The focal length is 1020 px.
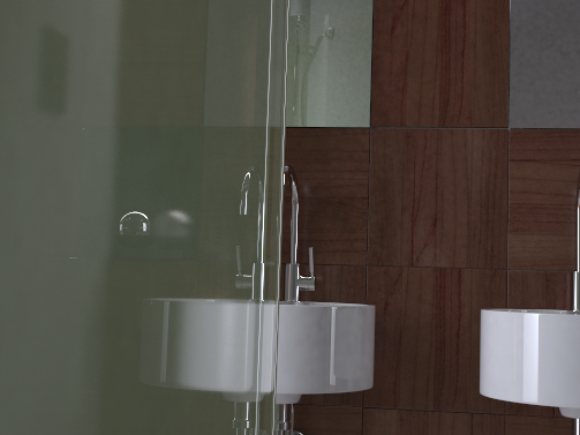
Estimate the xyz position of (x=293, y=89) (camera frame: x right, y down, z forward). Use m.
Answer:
(0.01, -0.30, 2.39)

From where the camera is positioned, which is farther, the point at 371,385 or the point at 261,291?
the point at 371,385

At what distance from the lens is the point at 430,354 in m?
2.29

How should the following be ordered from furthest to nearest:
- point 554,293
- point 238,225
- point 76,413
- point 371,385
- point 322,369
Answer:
point 554,293, point 371,385, point 322,369, point 238,225, point 76,413

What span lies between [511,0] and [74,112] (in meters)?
2.01

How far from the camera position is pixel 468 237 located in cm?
229

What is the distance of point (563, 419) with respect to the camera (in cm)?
222

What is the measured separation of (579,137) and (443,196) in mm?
330

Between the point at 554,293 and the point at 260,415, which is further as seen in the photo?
the point at 554,293

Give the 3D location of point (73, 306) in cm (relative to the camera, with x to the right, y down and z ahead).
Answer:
(-9, 4, 45)

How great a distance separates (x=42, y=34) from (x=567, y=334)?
1579 millimetres

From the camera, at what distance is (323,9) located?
7.84 ft

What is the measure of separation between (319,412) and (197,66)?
1.80 metres

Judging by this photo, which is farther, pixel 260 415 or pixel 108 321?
pixel 260 415

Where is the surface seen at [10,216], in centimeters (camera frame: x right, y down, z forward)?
(-10, 0, 39)

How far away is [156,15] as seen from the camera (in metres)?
0.54

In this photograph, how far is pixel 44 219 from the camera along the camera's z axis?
0.42 meters

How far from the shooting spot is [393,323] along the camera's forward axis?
2.31m

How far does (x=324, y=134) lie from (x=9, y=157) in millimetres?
2004

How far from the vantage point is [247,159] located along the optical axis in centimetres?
74

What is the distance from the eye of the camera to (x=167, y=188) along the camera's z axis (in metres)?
0.57

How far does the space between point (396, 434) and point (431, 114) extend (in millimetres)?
724

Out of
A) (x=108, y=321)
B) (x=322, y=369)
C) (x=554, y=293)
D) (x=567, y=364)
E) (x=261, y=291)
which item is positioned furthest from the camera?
(x=554, y=293)
